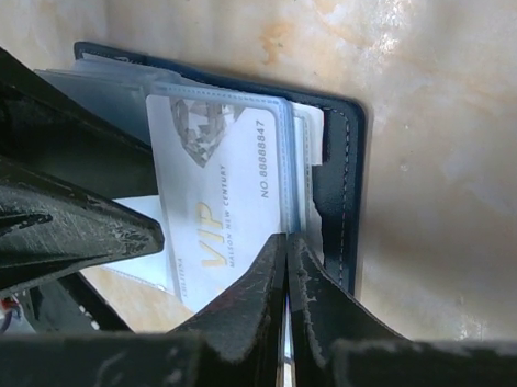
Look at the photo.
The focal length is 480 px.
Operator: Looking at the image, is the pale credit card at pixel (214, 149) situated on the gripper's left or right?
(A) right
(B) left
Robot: B
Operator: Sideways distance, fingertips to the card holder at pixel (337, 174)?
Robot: 1.4 cm right
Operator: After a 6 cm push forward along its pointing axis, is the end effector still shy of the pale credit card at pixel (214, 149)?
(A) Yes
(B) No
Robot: B
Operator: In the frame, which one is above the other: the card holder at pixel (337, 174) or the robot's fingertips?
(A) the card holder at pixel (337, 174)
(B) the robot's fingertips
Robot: A
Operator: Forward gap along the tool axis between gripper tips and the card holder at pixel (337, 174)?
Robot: 0.7 cm
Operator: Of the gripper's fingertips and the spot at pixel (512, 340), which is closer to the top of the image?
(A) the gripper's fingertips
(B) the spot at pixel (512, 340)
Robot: A
